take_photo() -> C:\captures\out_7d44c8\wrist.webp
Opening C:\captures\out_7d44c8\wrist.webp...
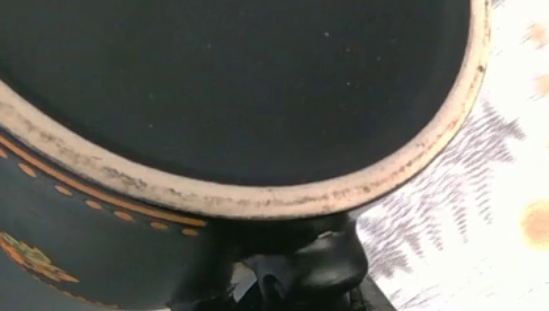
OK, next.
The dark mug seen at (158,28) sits 9.7 cm from the camera.
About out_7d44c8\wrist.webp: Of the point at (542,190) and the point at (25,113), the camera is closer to the point at (25,113).
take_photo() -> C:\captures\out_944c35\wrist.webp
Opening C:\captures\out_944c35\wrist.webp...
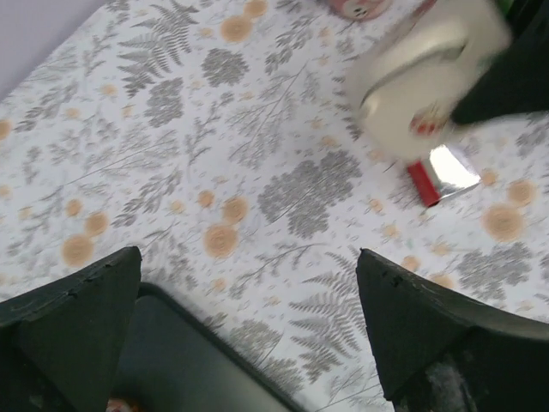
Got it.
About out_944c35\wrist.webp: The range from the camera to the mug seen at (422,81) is 24.9 cm.
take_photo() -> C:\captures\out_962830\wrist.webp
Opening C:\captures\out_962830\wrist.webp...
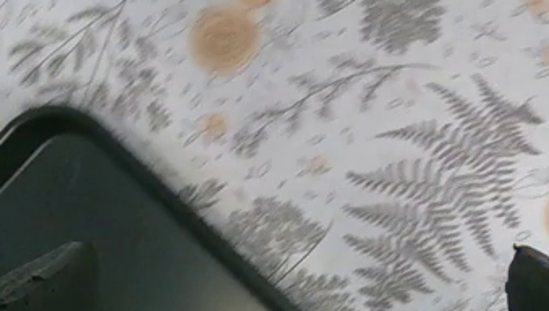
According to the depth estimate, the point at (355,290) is 41.2 cm from the camera.
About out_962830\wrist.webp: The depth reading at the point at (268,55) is 42.1 cm.
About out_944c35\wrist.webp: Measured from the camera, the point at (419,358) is 9.4 cm away.
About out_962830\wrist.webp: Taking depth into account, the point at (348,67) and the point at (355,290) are 13.3 cm apart.
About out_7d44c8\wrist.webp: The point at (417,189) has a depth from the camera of 36.9 cm.
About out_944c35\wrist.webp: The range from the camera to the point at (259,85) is 48.1 cm.
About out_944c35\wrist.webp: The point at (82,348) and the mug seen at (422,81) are 24.5 cm apart.
